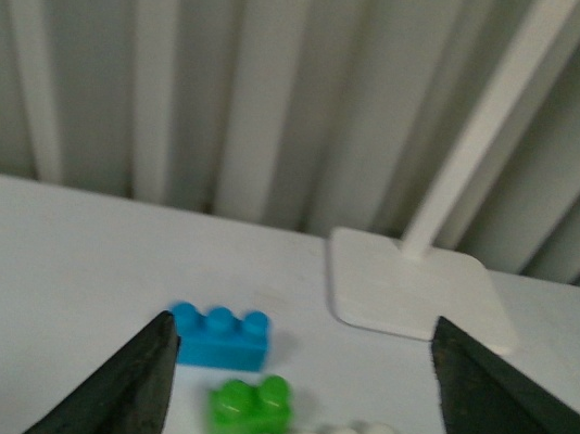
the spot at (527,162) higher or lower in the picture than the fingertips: higher
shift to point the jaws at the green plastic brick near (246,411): 2.0 cm to the left; 20.1 cm down
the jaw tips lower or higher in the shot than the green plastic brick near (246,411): higher
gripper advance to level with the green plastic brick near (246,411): 13.9 cm
